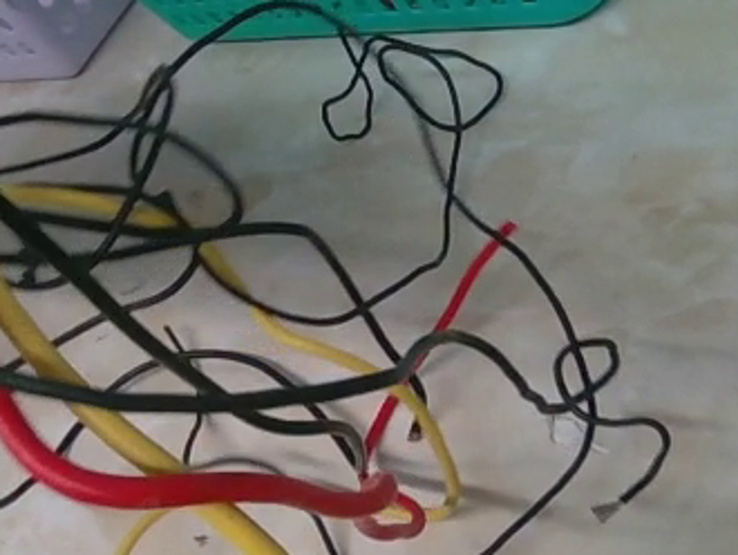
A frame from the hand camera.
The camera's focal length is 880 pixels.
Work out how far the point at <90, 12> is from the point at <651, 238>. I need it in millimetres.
Approximately 304 mm.

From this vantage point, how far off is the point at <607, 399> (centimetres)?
Approximately 21.2 cm.

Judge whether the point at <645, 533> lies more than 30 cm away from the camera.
No.

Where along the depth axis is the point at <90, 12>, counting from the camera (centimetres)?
Approximately 42.4 cm.

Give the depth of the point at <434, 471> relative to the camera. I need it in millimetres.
Approximately 219 mm.

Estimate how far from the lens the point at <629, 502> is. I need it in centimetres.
Approximately 19.5 cm.

